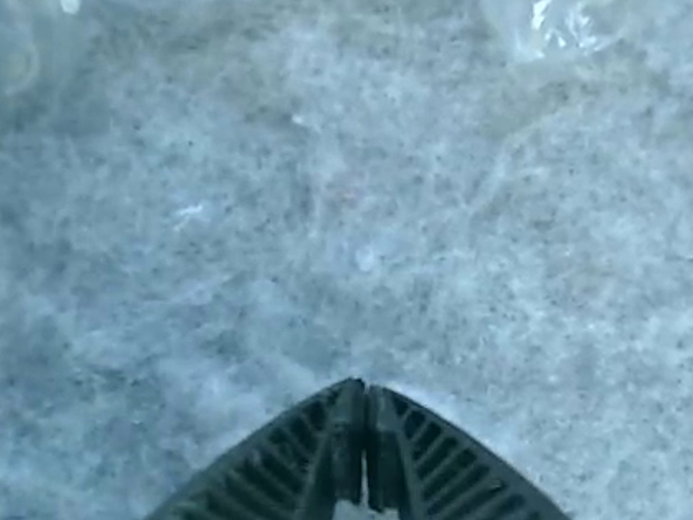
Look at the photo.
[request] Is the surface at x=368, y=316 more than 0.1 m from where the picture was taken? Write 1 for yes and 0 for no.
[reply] 1
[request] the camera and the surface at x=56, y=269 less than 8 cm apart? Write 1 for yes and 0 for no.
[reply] 0
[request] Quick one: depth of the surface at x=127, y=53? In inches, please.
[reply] 6.0 in.
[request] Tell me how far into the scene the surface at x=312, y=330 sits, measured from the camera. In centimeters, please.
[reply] Its depth is about 13.9 cm.
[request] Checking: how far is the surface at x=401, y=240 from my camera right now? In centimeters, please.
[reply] It's 14.2 cm away.
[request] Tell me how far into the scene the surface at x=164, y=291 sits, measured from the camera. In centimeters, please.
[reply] It's about 14.2 cm away.
